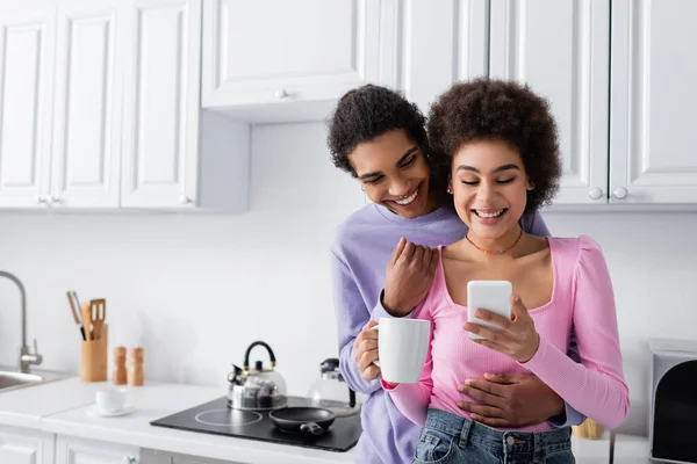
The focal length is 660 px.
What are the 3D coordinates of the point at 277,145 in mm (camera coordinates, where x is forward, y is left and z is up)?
(2381, 257, 311)

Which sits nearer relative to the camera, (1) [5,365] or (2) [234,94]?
(2) [234,94]

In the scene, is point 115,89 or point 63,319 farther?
point 63,319

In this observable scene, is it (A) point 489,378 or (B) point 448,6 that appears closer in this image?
(A) point 489,378

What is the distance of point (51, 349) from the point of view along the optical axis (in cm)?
278

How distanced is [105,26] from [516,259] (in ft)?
5.88

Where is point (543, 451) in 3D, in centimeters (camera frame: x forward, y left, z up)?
(104, -31, -35)

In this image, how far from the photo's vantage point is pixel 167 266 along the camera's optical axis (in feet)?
8.43

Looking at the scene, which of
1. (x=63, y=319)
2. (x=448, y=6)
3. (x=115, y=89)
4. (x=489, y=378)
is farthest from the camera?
(x=63, y=319)

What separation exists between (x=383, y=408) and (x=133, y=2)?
1628mm

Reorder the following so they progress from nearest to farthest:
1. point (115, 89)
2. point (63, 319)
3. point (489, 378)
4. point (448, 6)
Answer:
1. point (489, 378)
2. point (448, 6)
3. point (115, 89)
4. point (63, 319)

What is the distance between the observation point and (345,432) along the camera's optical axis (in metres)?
1.88

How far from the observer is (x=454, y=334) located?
3.53 feet

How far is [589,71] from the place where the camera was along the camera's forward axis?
5.53 ft

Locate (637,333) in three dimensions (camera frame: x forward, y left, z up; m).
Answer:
(1.97, -0.86, -0.30)

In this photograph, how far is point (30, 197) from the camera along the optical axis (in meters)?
2.38

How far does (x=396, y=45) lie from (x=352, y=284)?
781 mm

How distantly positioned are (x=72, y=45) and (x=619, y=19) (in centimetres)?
179

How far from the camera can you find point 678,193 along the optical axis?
1.61m

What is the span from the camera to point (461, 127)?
1081mm

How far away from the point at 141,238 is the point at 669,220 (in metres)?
1.89

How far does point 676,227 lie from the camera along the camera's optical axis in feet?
6.37

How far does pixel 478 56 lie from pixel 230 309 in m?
1.29
